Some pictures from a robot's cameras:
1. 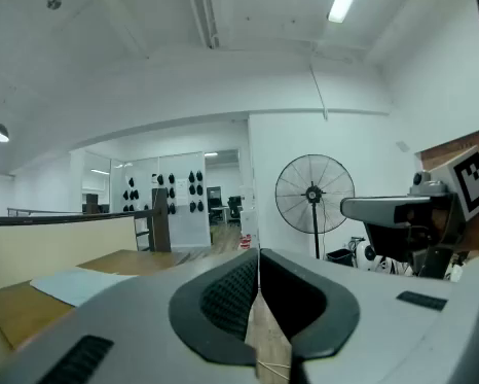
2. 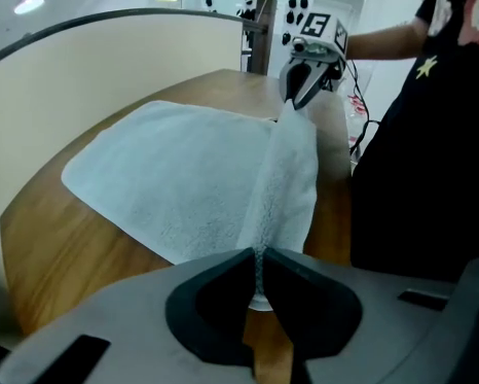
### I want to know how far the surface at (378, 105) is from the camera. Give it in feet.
Roughly 4.5 feet.

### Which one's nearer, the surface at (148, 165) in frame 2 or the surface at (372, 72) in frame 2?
The surface at (148, 165) in frame 2.

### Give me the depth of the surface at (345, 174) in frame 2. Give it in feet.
Roughly 0.8 feet.

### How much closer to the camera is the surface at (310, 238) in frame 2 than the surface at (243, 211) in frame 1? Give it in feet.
8.9 feet.

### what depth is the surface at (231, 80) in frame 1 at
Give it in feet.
Roughly 6.0 feet.

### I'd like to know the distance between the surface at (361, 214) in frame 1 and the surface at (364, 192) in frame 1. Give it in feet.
Roughly 7.1 feet.

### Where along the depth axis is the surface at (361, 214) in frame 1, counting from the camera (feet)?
Roughly 0.4 feet.

